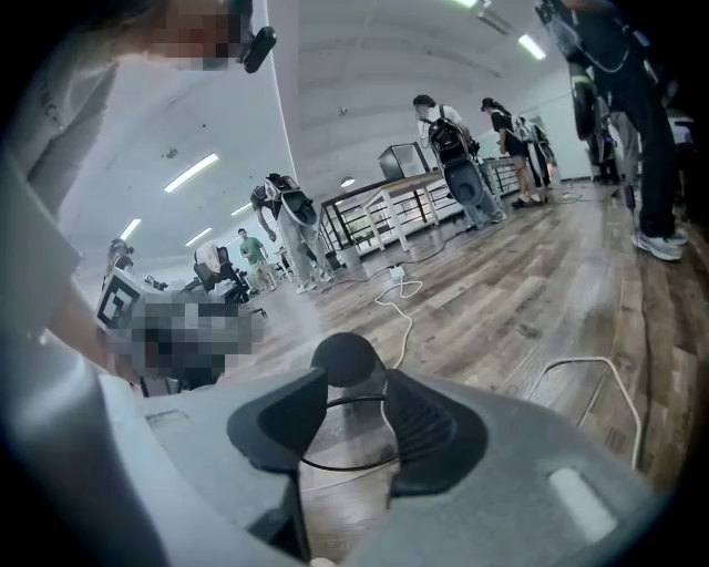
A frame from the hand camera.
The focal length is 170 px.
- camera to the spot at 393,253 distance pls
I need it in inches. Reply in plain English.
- In this image, the depth of the spot at 393,253 is roughly 79.7 inches.
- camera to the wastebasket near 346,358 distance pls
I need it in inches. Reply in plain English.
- In this image, the depth of the wastebasket near 346,358 is roughly 16.5 inches.
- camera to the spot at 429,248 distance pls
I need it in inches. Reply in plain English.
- In this image, the depth of the spot at 429,248 is roughly 62.8 inches.
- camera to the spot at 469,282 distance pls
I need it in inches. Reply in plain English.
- In this image, the depth of the spot at 469,282 is roughly 29.4 inches.
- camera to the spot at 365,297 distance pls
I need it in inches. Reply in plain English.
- In this image, the depth of the spot at 365,297 is roughly 45.0 inches.
